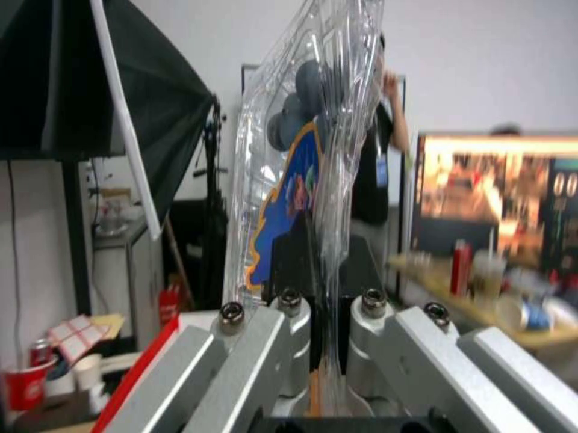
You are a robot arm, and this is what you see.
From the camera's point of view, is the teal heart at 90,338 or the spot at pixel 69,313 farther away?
Can't see any teal heart.
Please give distance of the spot at pixel 417,56 from the container at 306,169. Answer in mm. Digits only.
2818
